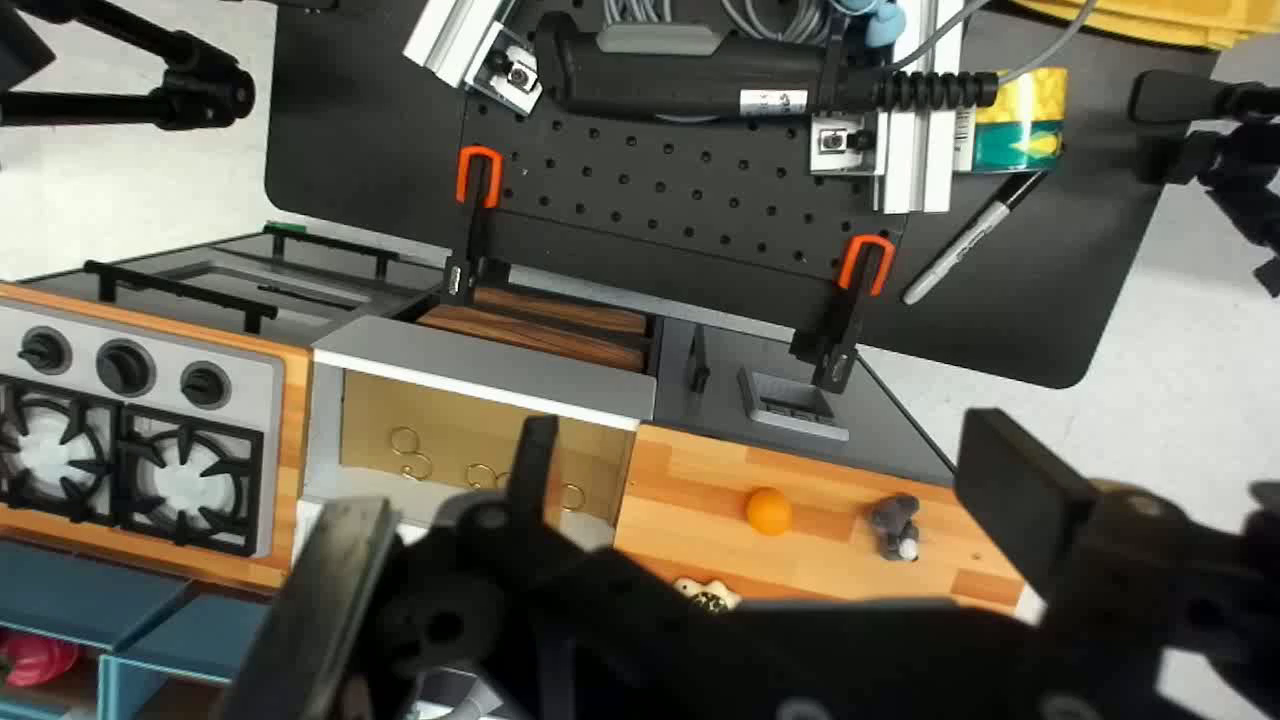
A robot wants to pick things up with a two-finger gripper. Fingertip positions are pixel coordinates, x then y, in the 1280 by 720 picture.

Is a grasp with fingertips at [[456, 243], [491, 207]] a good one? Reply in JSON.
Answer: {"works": false, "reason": "too_narrow"}

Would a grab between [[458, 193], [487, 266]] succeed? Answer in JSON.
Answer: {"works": false, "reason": "finger_hits_object"}

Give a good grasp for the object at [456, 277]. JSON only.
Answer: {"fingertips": [[447, 219], [499, 230]]}

